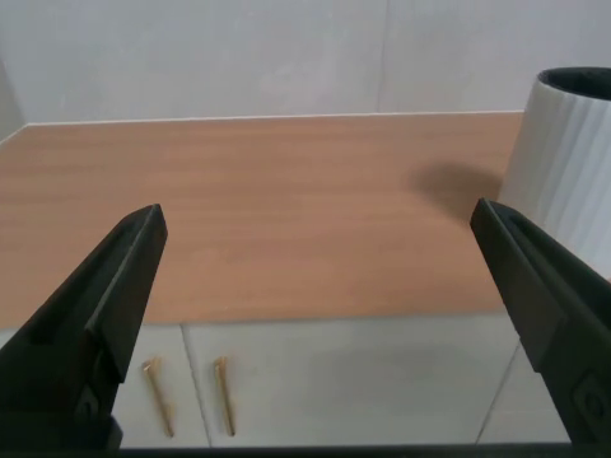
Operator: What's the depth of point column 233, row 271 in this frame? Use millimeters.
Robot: 466 millimeters.
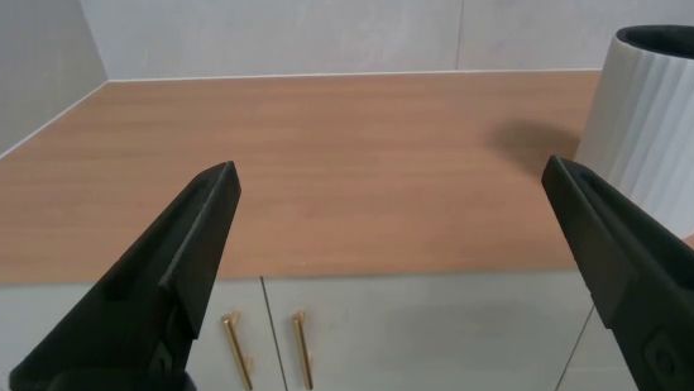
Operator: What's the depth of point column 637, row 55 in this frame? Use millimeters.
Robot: 372 millimeters.
